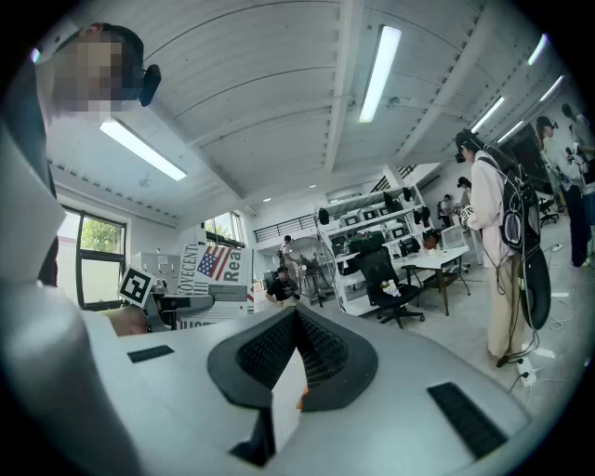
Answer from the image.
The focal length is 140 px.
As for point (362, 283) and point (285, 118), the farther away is point (362, 283).
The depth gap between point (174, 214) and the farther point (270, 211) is 13 ft.
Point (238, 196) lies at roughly 9 ft from the camera.
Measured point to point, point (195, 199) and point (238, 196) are 3 ft apart.
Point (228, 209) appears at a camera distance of 10 ft.
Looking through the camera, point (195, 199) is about 9 ft away.
